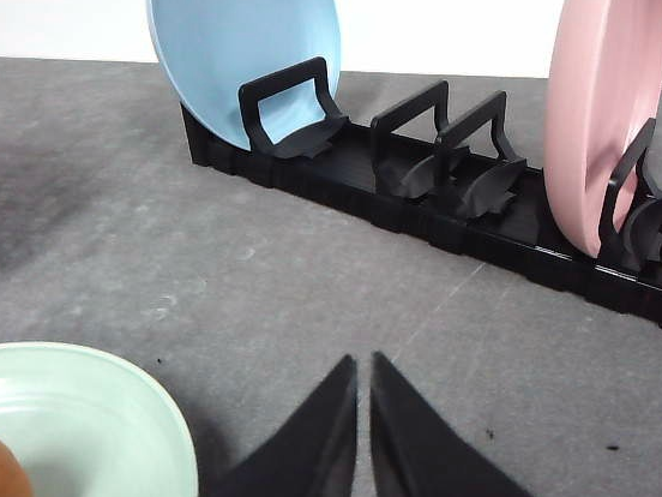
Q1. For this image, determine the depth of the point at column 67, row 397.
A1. 259 mm.

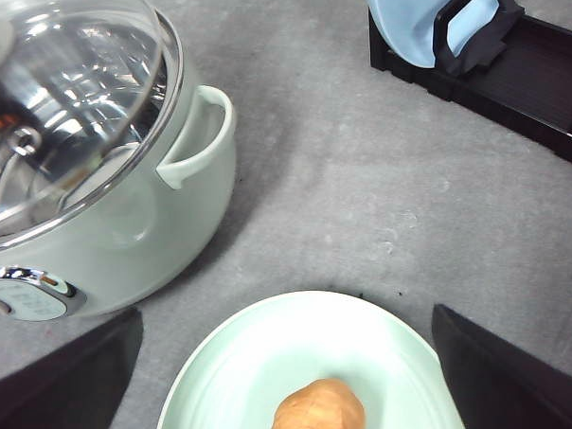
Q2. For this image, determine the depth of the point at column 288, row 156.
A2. 406 mm.

